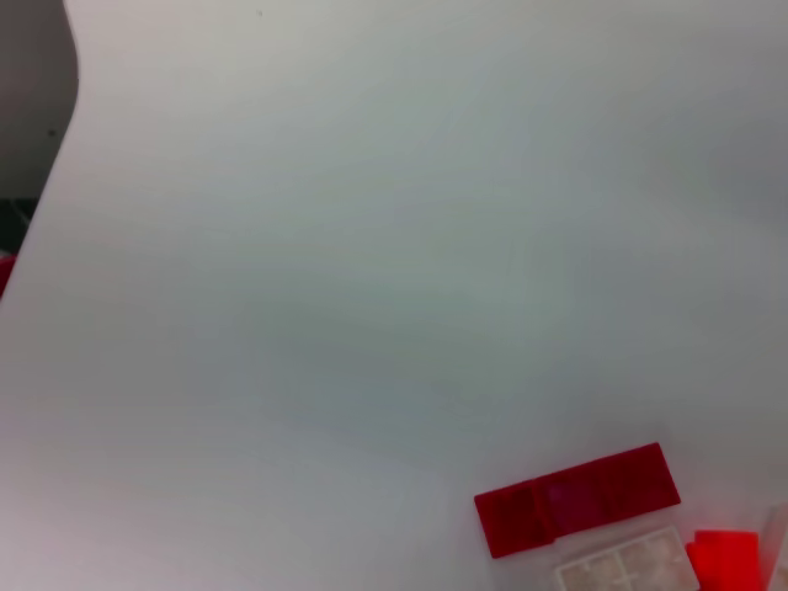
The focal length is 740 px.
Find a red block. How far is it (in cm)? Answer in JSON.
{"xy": [576, 498], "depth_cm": 18.9}
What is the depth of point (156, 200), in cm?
21.7
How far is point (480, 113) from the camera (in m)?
0.226
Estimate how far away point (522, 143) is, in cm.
22.3
